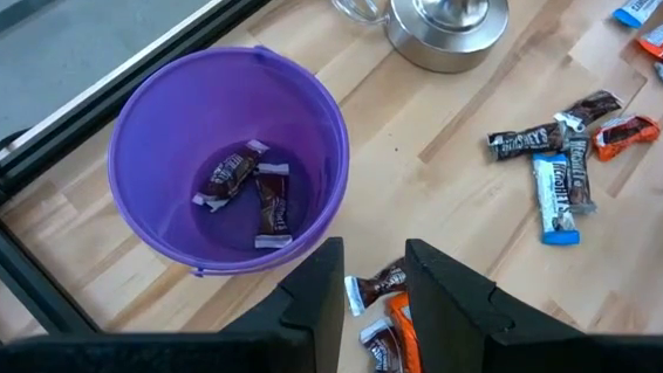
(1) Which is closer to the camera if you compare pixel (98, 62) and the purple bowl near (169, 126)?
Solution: purple bowl near (169, 126)
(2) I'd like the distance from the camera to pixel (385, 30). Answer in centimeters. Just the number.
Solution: 40.8
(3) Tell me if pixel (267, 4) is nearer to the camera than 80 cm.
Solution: yep
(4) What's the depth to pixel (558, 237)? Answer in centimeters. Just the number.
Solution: 34.6
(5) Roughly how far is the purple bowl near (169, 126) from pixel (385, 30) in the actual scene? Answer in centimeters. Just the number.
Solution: 25.2
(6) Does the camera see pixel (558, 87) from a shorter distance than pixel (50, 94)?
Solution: yep
